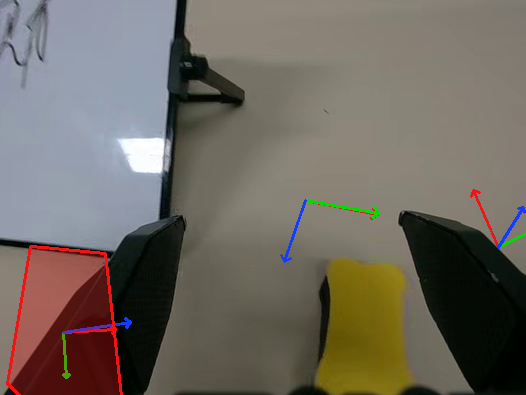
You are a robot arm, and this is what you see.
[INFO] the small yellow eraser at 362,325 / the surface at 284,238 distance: 6.5 cm
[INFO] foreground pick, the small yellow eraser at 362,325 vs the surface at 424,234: the surface at 424,234
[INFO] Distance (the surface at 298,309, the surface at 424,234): 9.7 cm
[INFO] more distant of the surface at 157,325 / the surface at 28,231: the surface at 28,231
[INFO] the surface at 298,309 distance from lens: 17.1 cm
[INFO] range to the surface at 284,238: 19.2 cm
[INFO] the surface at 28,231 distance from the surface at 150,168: 9.4 cm
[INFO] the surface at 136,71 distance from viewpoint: 18.9 cm
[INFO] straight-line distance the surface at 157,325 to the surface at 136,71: 16.0 cm
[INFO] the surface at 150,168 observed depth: 18.5 cm
